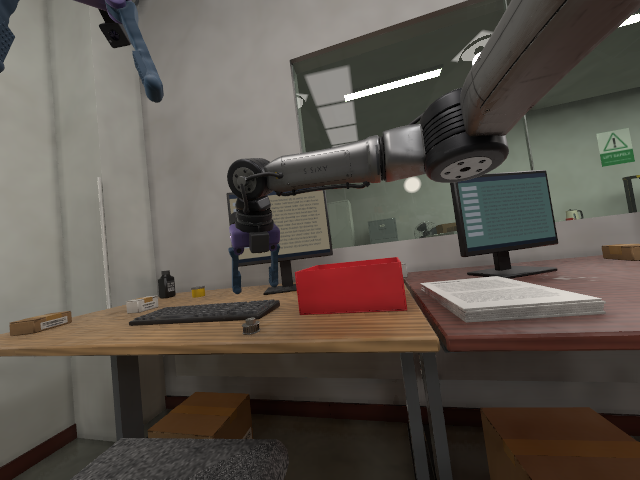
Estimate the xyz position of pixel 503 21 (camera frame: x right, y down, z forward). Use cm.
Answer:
(14.6, -17.3, 18.7)

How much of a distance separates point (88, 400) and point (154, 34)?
2345 mm

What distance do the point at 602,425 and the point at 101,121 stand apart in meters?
2.469

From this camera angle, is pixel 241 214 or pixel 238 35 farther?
pixel 238 35

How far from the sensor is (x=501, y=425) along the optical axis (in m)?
0.673

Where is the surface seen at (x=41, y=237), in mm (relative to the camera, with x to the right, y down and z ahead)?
(-1561, -14, 1320)

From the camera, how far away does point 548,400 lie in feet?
3.404

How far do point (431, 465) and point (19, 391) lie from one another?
6.419ft

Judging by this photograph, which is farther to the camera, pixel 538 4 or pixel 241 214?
pixel 241 214

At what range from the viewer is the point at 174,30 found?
5.176 feet

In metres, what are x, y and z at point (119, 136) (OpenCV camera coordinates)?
(-1.244, -0.642, 1.462)

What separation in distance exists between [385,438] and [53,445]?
5.705ft

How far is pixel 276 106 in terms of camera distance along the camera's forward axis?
1.384 metres

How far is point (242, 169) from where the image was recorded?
1.230ft

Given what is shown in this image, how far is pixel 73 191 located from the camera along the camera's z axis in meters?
1.391

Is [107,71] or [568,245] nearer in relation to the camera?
[568,245]

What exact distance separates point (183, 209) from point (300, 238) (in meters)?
0.954

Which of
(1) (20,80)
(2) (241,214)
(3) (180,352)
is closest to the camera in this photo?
(2) (241,214)

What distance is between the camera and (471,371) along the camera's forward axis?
1043mm

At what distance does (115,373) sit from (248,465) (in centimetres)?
106.3

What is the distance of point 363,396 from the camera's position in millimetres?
1233

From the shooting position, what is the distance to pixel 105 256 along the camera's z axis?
128.9 cm

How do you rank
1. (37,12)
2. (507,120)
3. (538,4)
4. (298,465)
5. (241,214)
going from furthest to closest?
1. (37,12)
2. (298,465)
3. (241,214)
4. (507,120)
5. (538,4)
